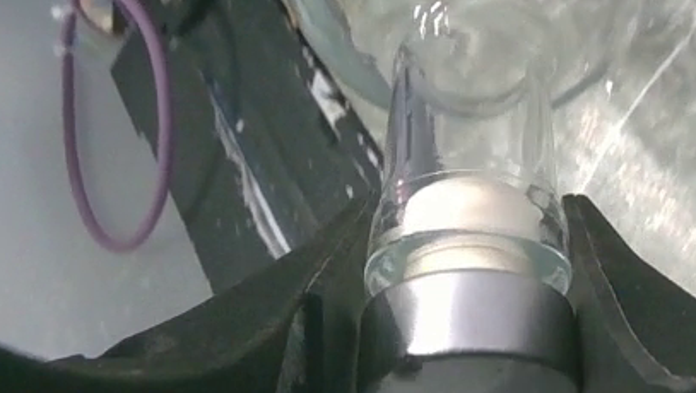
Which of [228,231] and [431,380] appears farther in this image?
[228,231]

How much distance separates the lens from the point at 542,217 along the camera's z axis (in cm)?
11.5

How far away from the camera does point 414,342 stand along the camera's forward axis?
0.334ft

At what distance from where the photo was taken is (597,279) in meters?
0.093

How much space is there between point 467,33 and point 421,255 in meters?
0.057

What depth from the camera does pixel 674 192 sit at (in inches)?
8.79

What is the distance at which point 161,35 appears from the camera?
0.451m

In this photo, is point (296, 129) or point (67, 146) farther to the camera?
point (67, 146)

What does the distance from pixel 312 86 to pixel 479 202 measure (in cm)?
25.2

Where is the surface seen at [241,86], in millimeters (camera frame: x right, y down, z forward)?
(-53, -57, 398)

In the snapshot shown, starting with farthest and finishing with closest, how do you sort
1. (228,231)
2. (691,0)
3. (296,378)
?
(228,231), (691,0), (296,378)

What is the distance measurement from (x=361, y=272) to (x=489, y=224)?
20mm

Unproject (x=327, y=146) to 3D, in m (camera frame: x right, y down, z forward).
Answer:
(-0.008, -0.023, 0.346)

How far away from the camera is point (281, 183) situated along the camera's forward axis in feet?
1.196

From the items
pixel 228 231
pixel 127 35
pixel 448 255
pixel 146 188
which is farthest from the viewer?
pixel 127 35

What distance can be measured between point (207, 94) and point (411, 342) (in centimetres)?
33.4

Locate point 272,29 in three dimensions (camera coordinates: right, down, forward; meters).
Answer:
(-0.037, -0.085, 0.387)

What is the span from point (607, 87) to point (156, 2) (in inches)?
11.98

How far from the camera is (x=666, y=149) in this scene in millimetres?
226

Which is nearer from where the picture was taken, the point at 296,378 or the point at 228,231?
the point at 296,378

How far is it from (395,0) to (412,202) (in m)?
0.059

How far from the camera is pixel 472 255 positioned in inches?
4.28

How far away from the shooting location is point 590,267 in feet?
0.321
